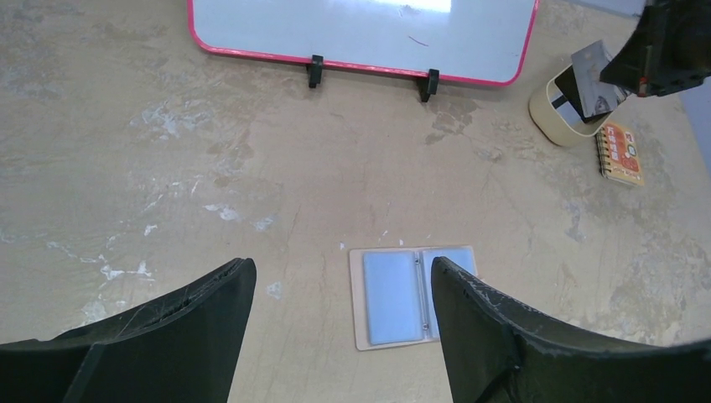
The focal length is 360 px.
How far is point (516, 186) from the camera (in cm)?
49.8
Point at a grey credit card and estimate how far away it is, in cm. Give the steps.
Location: (591, 58)
Edge pixels: (587, 47), (602, 113)
Size in pixels = √((602 - 587)² + (113 - 47)²) = 68 px
True size ≈ 9.0 cm
Distance from the camera = focal length · true size / size in pixels = 360 · 9.0 / 68 = 47.6 cm
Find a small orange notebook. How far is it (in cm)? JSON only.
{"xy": [620, 167], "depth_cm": 55.9}
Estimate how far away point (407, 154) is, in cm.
45.8
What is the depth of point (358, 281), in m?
0.389
